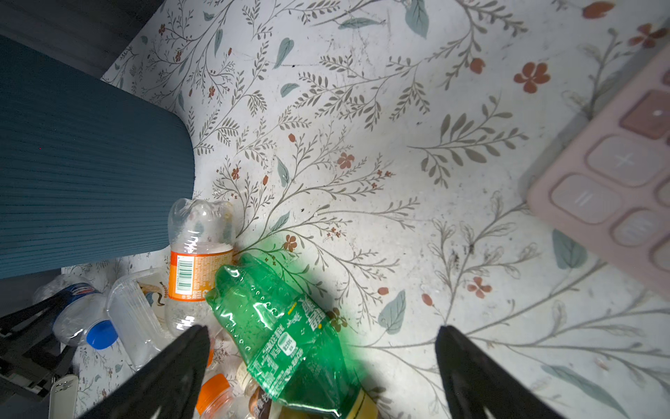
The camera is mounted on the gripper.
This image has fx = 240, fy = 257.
Trading the positions of the green bottle at (280, 329) and the pink calculator, which of them, the green bottle at (280, 329) or the pink calculator, moves to the left? Return JSON.
Answer: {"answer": "the pink calculator"}
If a visual-servo error is the pink calculator's pixel position minus the green bottle at (280, 329)'s, does the x part of that error point left or right? Return JSON.
Answer: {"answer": "right"}
Suppose one were moved onto the camera's line of sight to the other, both keeping their distances. Which of the pink calculator or the green bottle at (280, 329) would do the blocking? Return JSON.
Answer: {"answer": "the pink calculator"}
